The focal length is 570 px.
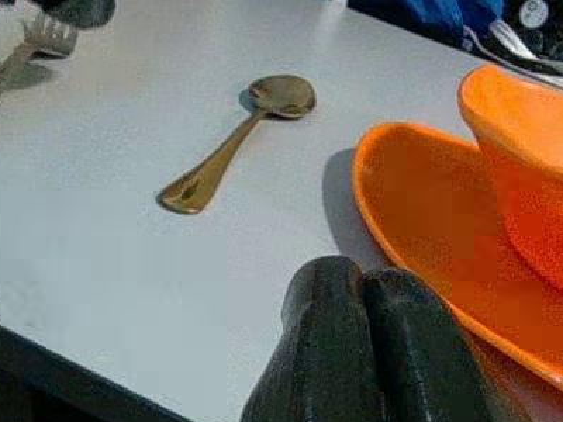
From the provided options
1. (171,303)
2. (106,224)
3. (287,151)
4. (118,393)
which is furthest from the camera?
(287,151)

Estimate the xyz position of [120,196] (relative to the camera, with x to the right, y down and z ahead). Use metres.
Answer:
(-0.063, -0.005, 0.228)

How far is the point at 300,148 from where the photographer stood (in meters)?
0.32

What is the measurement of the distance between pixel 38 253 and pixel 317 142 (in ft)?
0.59

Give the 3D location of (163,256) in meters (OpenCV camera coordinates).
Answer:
(-0.041, 0.016, 0.202)

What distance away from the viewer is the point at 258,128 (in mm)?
322

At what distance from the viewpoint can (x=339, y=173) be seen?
0.30 m

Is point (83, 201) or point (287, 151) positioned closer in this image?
point (83, 201)

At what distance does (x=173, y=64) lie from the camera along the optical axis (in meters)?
0.38

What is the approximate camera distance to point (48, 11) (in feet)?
0.82

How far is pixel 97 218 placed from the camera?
211 mm

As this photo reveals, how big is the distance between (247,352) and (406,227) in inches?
4.35

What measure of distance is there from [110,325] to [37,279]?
2.9 centimetres

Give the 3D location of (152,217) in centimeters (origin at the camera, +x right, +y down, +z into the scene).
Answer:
(-4.9, 0.3, 22.1)

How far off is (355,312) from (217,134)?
238 millimetres

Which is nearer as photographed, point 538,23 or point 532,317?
point 532,317

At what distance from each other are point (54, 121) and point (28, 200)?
0.07m

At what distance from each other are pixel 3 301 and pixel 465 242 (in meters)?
0.19

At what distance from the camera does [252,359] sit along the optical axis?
170 mm

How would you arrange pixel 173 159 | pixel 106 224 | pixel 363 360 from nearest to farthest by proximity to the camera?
1. pixel 363 360
2. pixel 106 224
3. pixel 173 159

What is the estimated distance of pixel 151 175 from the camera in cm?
24.7

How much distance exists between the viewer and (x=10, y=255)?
0.18m

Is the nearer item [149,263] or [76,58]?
[149,263]
